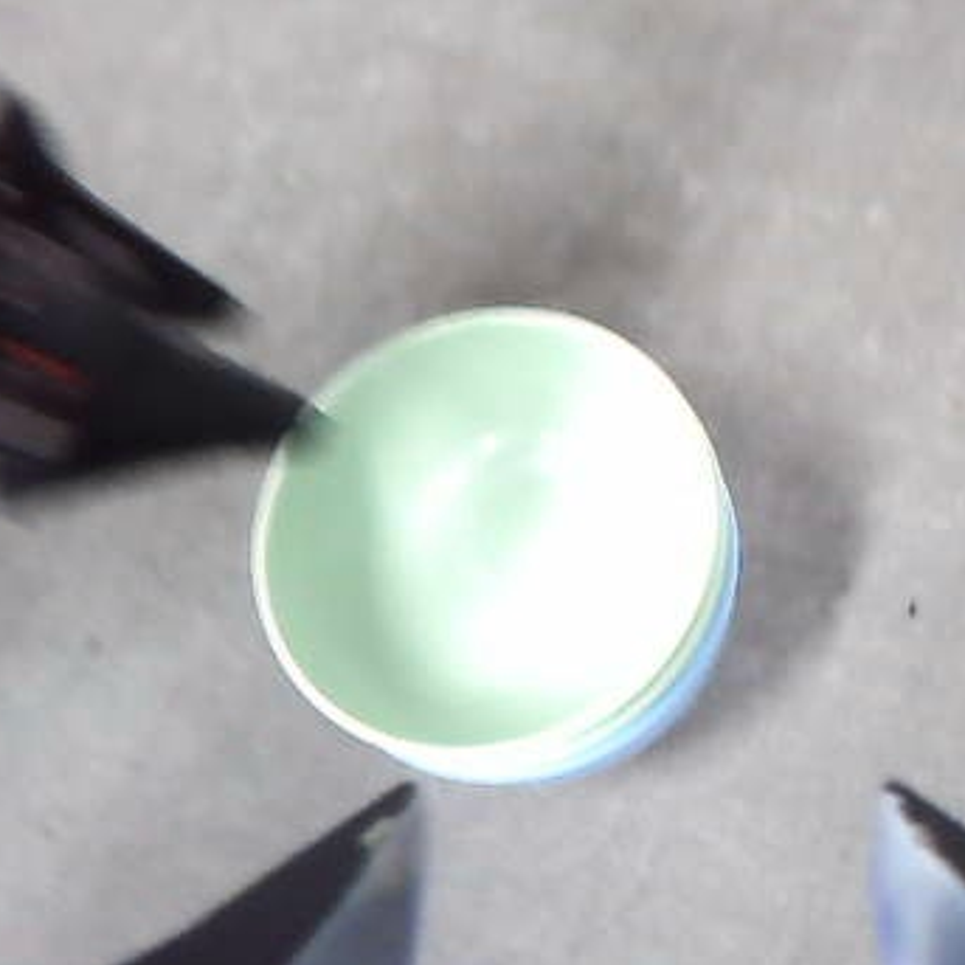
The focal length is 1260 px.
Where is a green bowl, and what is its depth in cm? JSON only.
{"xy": [490, 547], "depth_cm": 42.7}
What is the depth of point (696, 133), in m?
0.519
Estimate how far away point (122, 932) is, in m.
0.422
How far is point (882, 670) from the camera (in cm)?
40.3
